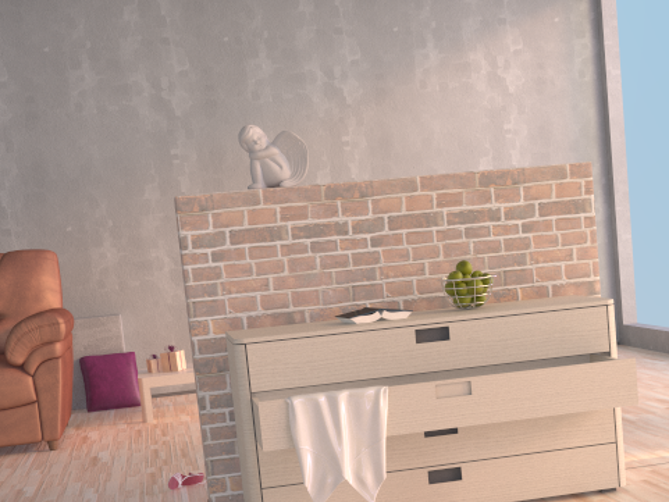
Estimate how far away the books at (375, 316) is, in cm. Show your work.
Opposite edges: (338, 317), (410, 311)
Physical size ~ 22.5 cm
Size in the image = sqrt((410 - 338)**2 + (317 - 311)**2) = 72 px
Focal length ~ 1230 px
Distance = focal length * physical size / size in the image = 1230 * 22.5 / 72 = 384.4 cm
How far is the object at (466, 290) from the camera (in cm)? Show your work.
Opposite edges: (444, 288), (491, 288)
Physical size ~ 15.2 cm
Size in the image = 491 - 444 = 47 px
Distance = focal length * physical size / size in the image = 1230 * 15.2 / 47 = 397.8 cm
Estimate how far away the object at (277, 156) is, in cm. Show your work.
Opposite edges: (240, 146), (305, 146)
Physical size ~ 21.6 cm
Size in the image = 305 - 240 = 65 px
Distance = focal length * physical size / size in the image = 1230 * 21.6 / 65 = 408.7 cm
